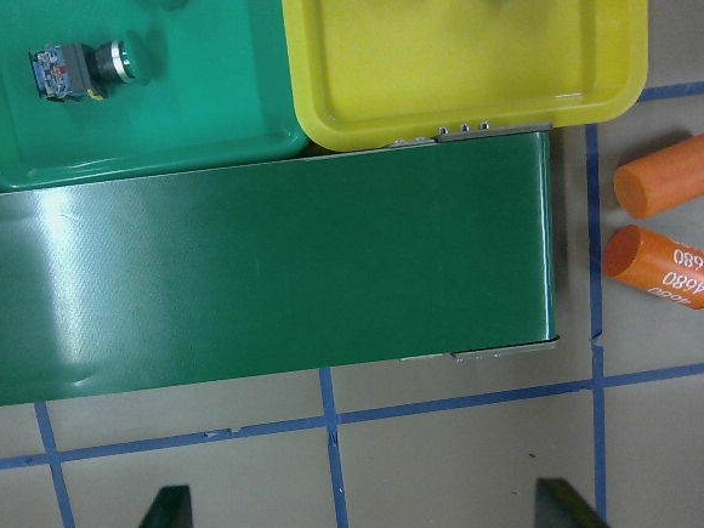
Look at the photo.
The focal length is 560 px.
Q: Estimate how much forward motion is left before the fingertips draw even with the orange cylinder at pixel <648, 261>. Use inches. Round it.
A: 11 inches
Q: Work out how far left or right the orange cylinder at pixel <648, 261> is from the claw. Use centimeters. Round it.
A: 25 centimeters to the right
